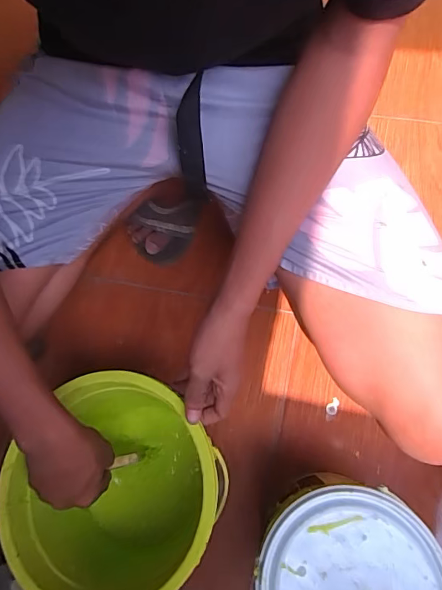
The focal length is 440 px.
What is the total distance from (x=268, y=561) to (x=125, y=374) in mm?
231

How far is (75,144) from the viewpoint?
0.446 metres

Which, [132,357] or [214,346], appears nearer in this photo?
[214,346]

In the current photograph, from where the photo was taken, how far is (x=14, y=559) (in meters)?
0.446

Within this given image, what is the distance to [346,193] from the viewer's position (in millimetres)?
396

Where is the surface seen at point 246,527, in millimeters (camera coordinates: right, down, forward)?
(34, 309, 602)

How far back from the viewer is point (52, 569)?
47.0 cm

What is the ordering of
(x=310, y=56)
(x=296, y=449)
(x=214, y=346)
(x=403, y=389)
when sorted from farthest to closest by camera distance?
(x=296, y=449) → (x=214, y=346) → (x=403, y=389) → (x=310, y=56)

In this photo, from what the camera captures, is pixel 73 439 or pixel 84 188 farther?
pixel 84 188

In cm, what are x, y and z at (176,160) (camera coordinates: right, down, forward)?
(-4.6, -14.1, 44.9)

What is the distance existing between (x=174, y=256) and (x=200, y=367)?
0.356m

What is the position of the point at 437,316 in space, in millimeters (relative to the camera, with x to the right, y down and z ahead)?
(186, 18, 378)

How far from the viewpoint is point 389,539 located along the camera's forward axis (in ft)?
1.383

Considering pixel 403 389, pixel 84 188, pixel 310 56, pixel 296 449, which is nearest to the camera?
pixel 310 56

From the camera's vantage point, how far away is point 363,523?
0.428 metres

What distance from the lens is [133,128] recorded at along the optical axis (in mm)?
439

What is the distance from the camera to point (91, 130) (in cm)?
44.4

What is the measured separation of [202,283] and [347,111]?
43.5 centimetres

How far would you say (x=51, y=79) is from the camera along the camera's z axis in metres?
0.438

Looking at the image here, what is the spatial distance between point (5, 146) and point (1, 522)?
1.252 feet

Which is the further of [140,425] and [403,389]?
[140,425]

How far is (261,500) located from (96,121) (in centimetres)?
52.3

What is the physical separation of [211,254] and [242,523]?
40.0cm
